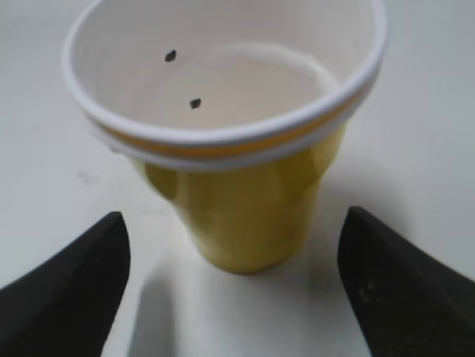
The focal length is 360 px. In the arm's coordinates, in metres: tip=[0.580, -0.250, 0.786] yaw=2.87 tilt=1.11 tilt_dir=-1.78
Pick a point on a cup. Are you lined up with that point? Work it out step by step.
Cup: pixel (237, 201)
Going straight down, the gripper lands at: (238, 255)
Gap right in the picture ~ 0.004 m
Gap up in the picture ~ -0.012 m (as if seen from straight overhead; perspective puts the point's pixel above the landing spot)
Picture right, in the arm's axes = (cos(yaw), sin(yaw)) = (cos(2.87), sin(2.87)) = (-0.963, 0.268)
Picture up, in the arm's axes = (-sin(yaw), cos(yaw)) = (-0.268, -0.963)
Move = gap right * picture right + gap up * picture up = 0.004 * (-0.963, 0.268) + (-0.012) * (-0.268, -0.963) = (-0.001, 0.013) m
New position = tip + move = (0.580, -0.250) + (-0.001, 0.013) = (0.579, -0.237) m
Distance to move = sqrt((-0.001)**2 + 0.013**2) = 0.013 m
Lined up (within 0.02 m)? 0.013 < 0.02, so yes
